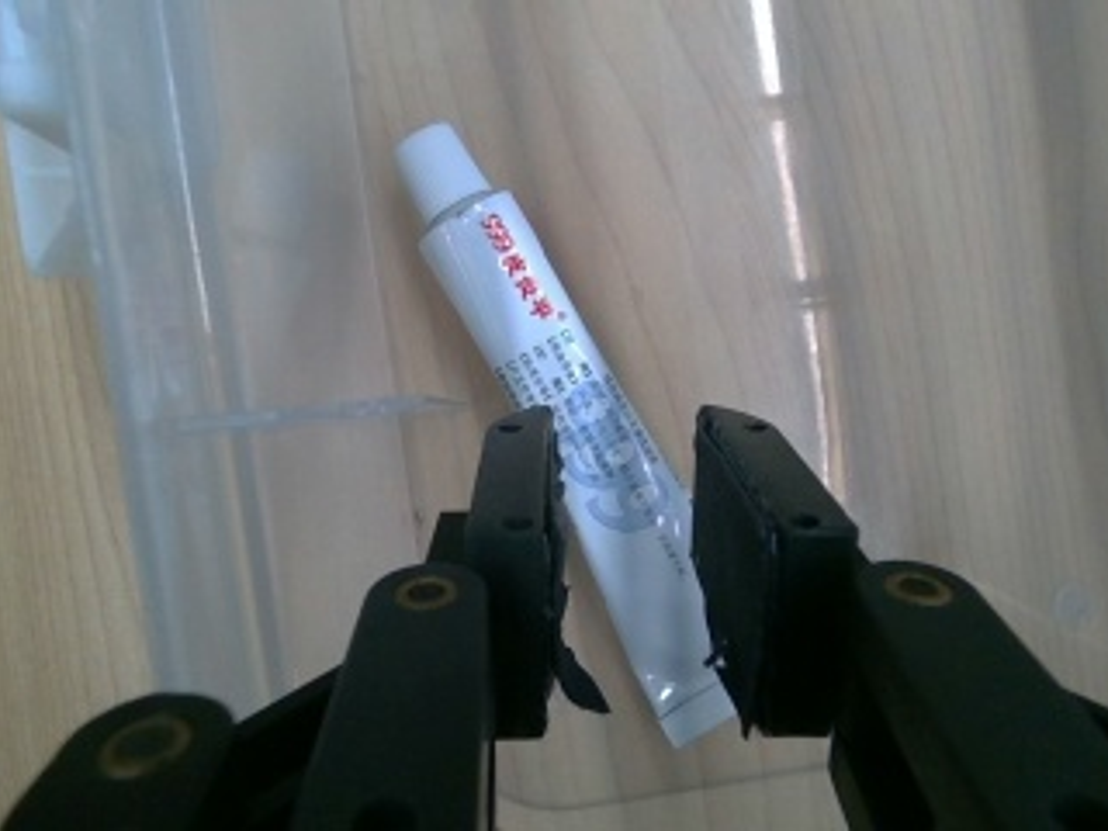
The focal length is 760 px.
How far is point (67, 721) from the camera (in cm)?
16.3
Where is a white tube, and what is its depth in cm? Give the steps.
Pixel: (524, 302)
Edges: (432, 127), (730, 718)
Size in the image = sqrt((730 - 432)**2 + (718 - 127)**2) = 662 px
Real size ~ 13.5 cm
Distance from the camera = focal length * real size / size in the image = 760 * 13.5 / 662 = 15.5 cm
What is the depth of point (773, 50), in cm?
16.5
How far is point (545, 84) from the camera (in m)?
0.163
